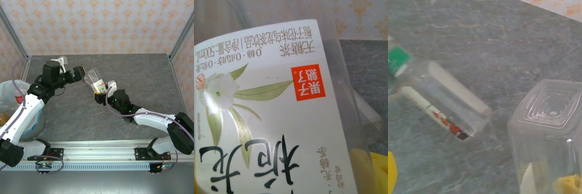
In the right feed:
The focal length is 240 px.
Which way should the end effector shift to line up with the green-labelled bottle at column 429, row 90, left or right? I'm going with left.
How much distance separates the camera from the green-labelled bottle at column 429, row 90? Close to 13.2 inches.
